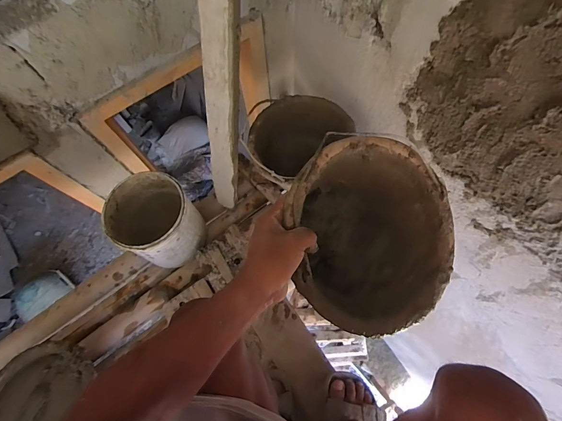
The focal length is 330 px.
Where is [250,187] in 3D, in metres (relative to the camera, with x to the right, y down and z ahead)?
(-0.089, -0.066, 0.961)

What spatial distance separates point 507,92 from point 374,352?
226.7cm

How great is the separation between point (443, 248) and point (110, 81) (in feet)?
2.478

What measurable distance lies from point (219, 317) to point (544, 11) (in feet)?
1.708

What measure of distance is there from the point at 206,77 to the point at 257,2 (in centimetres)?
33.3

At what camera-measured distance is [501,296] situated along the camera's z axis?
827mm

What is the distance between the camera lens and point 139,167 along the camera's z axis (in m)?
1.004

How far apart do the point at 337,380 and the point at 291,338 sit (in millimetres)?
122

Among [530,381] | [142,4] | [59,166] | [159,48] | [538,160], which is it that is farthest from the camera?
[530,381]

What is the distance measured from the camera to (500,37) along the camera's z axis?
18.35 inches

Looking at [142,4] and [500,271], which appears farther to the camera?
[500,271]

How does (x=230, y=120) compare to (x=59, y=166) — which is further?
(x=59, y=166)

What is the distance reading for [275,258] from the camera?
0.336m

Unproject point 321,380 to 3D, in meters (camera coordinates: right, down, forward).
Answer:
(0.082, 0.345, 0.668)

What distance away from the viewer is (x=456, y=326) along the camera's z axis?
3.918ft

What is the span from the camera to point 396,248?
0.530 m

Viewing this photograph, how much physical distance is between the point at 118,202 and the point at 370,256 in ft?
1.903

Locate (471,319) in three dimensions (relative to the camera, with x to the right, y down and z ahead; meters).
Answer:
(0.595, 0.342, 1.039)

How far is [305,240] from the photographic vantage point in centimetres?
36.2

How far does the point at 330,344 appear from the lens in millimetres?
1540

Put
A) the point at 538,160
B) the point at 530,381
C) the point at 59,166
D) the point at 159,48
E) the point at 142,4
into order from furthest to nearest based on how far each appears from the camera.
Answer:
the point at 530,381, the point at 59,166, the point at 159,48, the point at 142,4, the point at 538,160

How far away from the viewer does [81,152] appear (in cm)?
85.5

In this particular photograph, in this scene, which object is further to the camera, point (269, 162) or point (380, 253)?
point (269, 162)
